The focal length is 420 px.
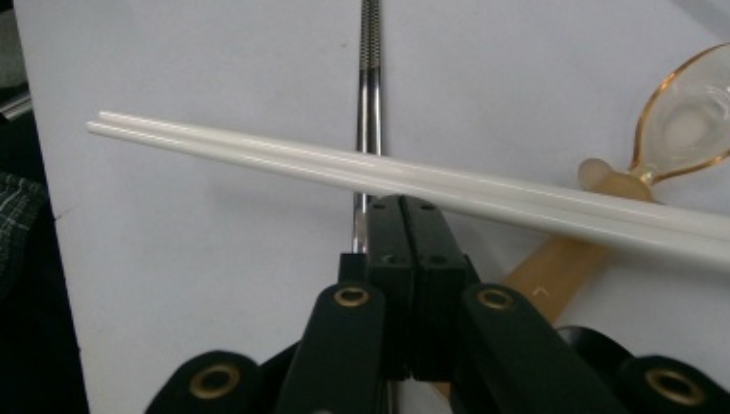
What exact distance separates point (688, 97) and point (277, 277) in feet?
0.46

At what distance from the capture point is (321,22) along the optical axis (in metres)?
0.17

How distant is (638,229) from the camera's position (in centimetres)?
10.4

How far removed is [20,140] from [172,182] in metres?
0.20

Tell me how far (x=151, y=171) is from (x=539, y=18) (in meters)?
0.15

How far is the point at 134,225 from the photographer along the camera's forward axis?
146 mm

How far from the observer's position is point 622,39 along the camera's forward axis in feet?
0.47

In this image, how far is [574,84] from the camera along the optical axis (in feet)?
0.46

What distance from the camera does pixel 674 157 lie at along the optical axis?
124 millimetres

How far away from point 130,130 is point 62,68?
0.240 ft

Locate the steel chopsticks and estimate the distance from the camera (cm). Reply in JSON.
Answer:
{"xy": [367, 82], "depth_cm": 15.3}

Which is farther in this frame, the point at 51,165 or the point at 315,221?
the point at 51,165

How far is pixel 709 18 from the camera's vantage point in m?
0.14

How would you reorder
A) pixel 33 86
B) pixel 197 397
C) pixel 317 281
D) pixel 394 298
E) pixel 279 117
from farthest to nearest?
pixel 33 86 → pixel 279 117 → pixel 317 281 → pixel 394 298 → pixel 197 397

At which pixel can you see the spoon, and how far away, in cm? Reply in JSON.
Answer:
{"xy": [690, 118], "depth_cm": 13.0}

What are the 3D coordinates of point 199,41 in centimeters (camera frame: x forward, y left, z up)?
(17.6, 7.1, 7.1)

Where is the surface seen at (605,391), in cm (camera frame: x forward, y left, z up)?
(4.9, -2.8, -2.1)

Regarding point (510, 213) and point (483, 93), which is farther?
point (483, 93)

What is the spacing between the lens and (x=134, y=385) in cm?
12.4
